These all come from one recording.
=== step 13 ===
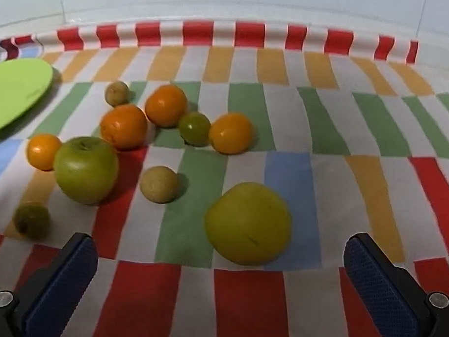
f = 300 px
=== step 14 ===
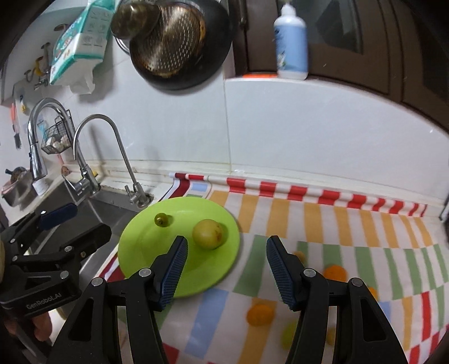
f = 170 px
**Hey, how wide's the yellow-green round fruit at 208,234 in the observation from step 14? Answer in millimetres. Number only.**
48

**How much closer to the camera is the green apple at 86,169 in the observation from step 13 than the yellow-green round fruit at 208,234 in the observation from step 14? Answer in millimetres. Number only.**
66

